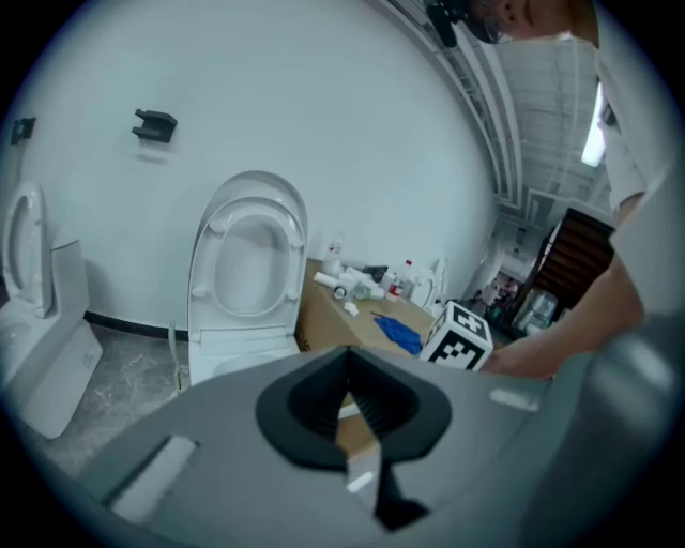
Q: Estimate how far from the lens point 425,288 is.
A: ~1197 millimeters
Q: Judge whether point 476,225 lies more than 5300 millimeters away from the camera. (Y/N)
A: N
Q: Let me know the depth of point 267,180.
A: ~457 millimeters
